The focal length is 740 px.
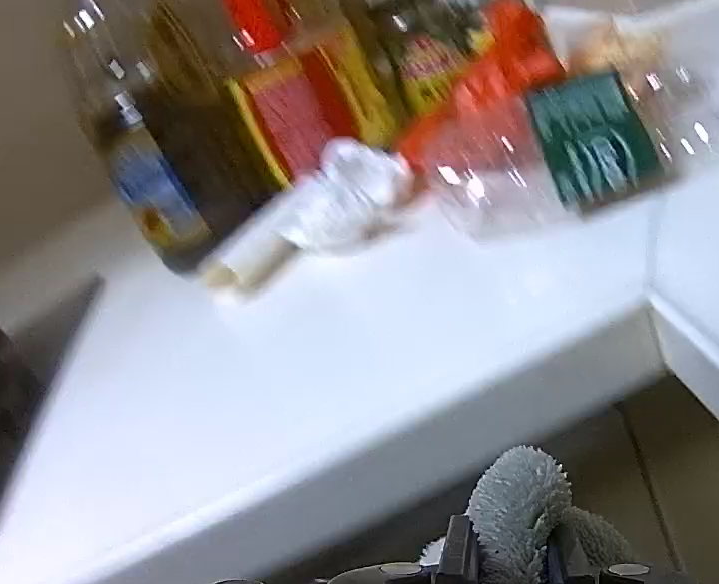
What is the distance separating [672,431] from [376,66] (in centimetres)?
39.8

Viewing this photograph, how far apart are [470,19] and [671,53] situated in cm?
20.4

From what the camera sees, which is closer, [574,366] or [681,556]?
[574,366]

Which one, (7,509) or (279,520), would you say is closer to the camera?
(279,520)

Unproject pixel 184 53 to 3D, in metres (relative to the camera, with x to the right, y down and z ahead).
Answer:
(-0.147, -0.192, 0.578)

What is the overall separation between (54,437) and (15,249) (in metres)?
0.456

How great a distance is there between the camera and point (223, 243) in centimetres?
59.9

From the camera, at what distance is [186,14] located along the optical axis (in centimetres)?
59.1

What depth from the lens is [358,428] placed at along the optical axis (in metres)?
0.309

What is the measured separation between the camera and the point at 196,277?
610 millimetres

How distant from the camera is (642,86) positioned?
0.383 metres

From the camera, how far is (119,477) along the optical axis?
378mm

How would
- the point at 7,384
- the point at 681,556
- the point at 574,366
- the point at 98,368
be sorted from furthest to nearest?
the point at 7,384 → the point at 98,368 → the point at 681,556 → the point at 574,366

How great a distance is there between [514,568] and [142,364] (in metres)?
0.432

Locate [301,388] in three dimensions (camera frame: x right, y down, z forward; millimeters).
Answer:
(-29, 46, 362)

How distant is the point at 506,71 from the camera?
42.3cm

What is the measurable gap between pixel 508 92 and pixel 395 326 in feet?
0.515

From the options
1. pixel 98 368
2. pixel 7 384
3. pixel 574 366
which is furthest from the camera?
pixel 7 384

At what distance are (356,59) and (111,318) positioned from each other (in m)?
0.300

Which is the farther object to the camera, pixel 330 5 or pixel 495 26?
pixel 330 5

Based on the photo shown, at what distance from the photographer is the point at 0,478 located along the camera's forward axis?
454 mm

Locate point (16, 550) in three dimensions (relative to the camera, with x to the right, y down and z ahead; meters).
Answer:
(-0.197, 0.136, 0.370)

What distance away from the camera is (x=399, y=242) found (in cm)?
46.2
